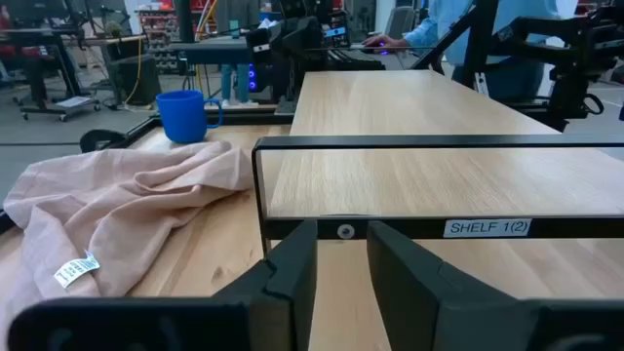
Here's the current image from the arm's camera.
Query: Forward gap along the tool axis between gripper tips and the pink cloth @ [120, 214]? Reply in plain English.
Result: Along where the gripper points, the separation between its tips and the pink cloth @ [120, 214] is 176 millimeters.
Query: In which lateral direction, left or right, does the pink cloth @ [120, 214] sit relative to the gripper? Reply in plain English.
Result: Relative to the end effector, the pink cloth @ [120, 214] falls on the left.
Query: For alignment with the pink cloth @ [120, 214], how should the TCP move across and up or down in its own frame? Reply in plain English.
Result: Aligning the claw with the pink cloth @ [120, 214] in the tool frame takes 198 millimeters to the left and 80 millimeters down.
